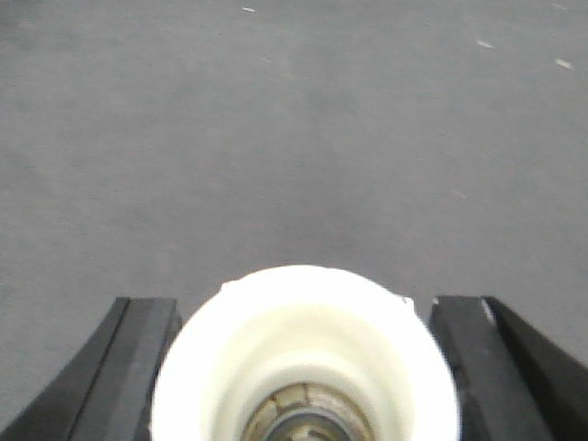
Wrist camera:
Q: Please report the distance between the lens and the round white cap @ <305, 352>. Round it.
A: about 11 centimetres
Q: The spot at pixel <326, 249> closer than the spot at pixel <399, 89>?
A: yep
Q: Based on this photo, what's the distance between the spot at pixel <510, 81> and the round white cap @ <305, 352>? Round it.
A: about 65 centimetres
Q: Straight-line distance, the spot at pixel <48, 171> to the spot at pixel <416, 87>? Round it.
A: about 43 centimetres
